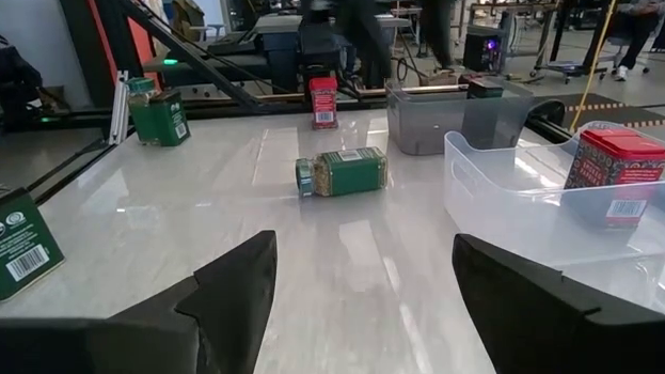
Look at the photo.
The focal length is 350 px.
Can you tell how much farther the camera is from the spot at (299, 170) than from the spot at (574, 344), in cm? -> 34.4 centimeters.
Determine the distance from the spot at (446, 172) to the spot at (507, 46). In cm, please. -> 362.2 centimeters.
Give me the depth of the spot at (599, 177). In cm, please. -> 32.2 centimeters.
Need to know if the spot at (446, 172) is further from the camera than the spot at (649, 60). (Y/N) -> N.
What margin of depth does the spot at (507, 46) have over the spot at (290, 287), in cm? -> 305.8 centimeters.
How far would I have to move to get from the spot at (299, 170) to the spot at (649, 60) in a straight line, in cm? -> 474.4 centimeters.
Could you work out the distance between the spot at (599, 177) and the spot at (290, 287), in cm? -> 30.1 centimeters.
